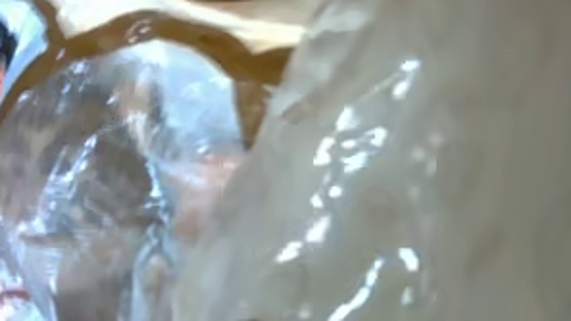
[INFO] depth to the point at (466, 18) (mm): 72
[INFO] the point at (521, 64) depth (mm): 69
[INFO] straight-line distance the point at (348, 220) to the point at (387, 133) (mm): 11
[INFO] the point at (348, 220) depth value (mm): 72
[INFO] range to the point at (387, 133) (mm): 74
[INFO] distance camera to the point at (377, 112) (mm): 75
